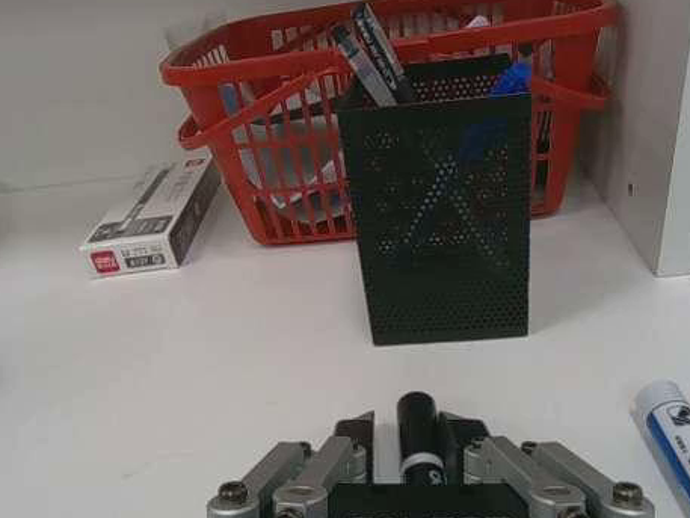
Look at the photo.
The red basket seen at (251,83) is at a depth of 31.2 cm.
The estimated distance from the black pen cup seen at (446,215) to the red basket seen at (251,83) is 13.7 cm.
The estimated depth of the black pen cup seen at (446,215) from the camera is 23.7 cm.
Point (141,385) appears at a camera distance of 27.6 cm.
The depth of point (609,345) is 24.8 cm.
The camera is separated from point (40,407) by 27.5 cm.
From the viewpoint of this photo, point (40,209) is 50.8 cm away.
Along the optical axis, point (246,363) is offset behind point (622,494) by 16.2 cm.
